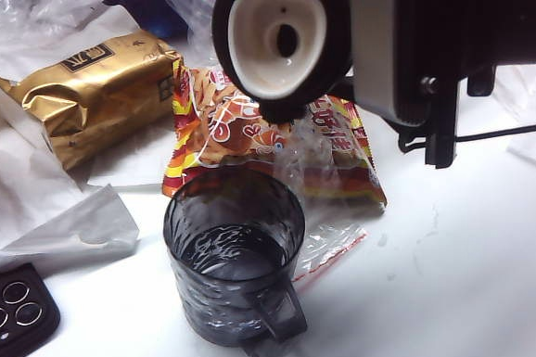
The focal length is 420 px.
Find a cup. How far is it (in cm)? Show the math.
Location: (233, 222)
Opposite edges: (233, 167), (236, 345)
Size in pixels = √((236 − 233)² + (345 − 167)²) = 178 px
True size ≈ 11.5 cm
Distance = focal length × true size / size in pixels = 420 × 11.5 / 178 = 27.1 cm
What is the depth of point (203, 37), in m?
0.412
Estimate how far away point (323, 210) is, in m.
0.354
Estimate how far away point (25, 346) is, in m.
0.265
